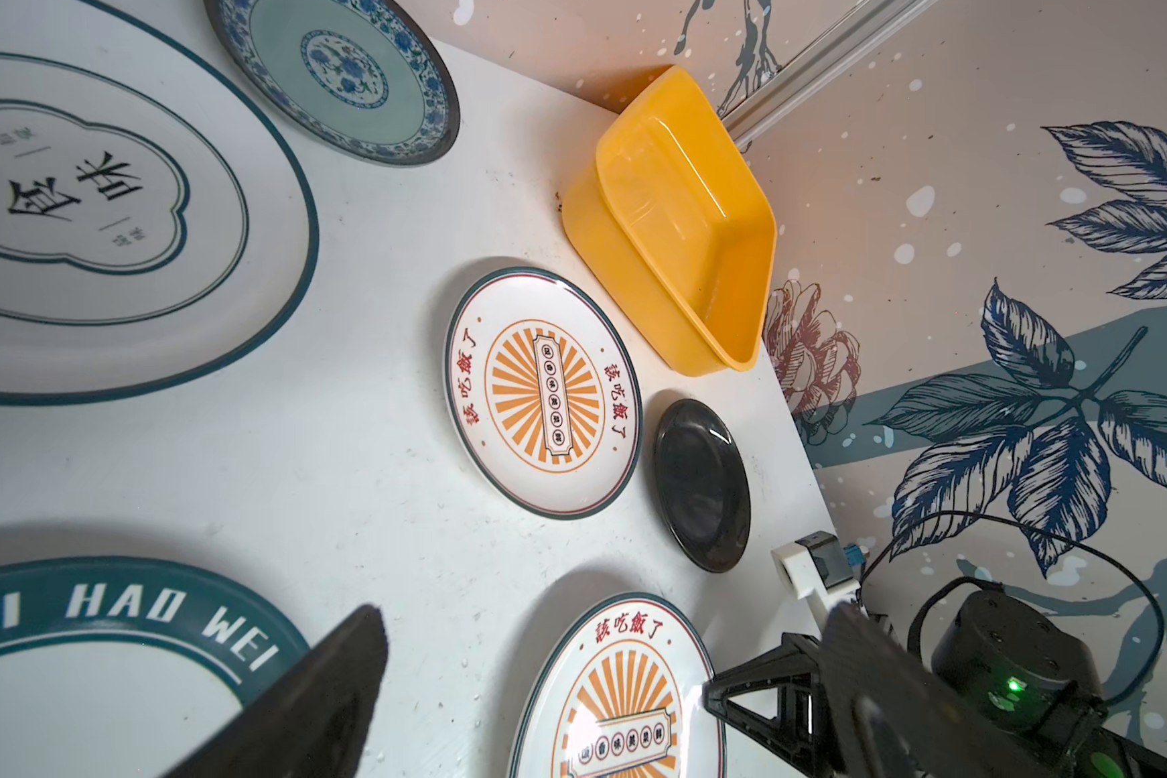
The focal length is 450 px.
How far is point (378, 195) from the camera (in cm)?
30.0
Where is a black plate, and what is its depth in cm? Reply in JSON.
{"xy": [705, 502], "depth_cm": 43.4}
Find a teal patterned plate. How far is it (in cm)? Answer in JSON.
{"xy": [329, 47], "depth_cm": 30.3}
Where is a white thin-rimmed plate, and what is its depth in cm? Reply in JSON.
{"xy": [544, 388], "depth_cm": 34.5}
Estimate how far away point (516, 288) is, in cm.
34.5
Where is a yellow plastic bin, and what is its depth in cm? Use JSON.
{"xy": [668, 218], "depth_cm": 56.9}
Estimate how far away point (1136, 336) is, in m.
0.463
